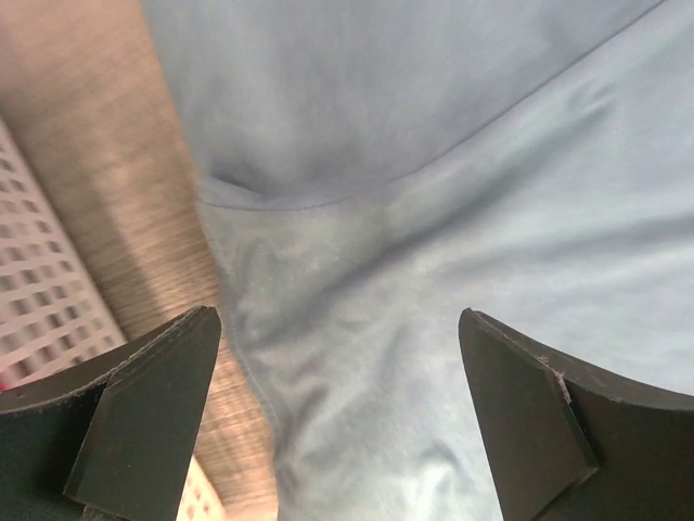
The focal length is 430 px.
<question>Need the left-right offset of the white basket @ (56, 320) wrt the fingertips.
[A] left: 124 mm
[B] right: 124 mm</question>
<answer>[A]</answer>
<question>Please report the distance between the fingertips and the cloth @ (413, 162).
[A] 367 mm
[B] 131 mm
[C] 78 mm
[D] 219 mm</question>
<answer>[C]</answer>
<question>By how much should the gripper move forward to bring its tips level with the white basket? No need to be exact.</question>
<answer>18 mm</answer>
